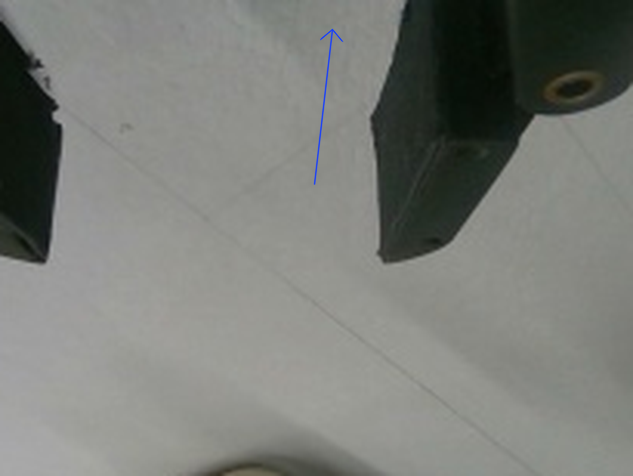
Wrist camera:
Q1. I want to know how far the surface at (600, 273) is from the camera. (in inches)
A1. 8.1

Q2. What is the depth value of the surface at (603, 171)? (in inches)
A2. 7.1

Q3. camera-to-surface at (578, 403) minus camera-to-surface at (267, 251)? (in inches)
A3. 2.1

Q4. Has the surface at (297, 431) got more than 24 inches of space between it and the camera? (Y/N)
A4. N

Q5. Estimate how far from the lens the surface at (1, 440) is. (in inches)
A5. 11.0

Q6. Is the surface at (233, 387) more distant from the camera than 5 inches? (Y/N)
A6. Y

